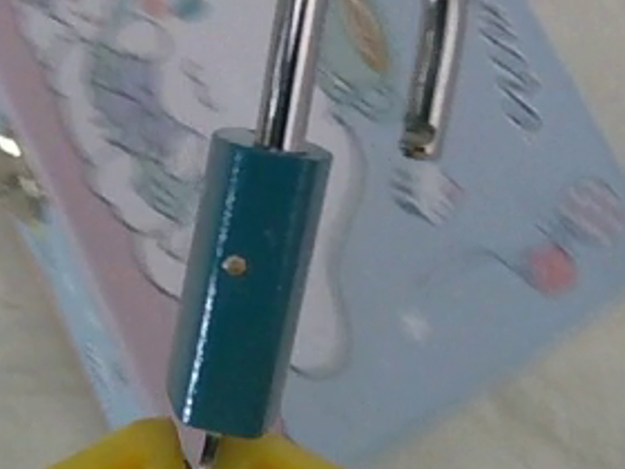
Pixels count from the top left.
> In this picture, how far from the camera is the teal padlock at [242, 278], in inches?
3.0 inches
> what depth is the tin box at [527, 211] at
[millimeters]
211 millimeters
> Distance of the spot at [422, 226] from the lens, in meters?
0.199 meters
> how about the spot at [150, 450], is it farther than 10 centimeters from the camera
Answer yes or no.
no
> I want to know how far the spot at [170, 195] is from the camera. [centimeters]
17.8 centimeters
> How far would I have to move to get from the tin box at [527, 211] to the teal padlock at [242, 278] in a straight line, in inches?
5.7 inches
